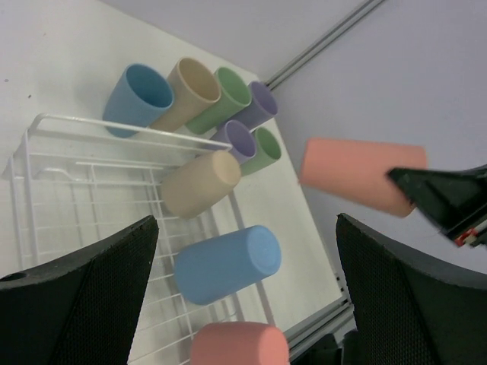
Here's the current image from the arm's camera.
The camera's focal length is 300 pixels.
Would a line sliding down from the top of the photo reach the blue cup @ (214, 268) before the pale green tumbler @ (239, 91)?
no
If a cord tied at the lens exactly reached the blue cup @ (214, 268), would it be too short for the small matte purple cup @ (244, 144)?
yes
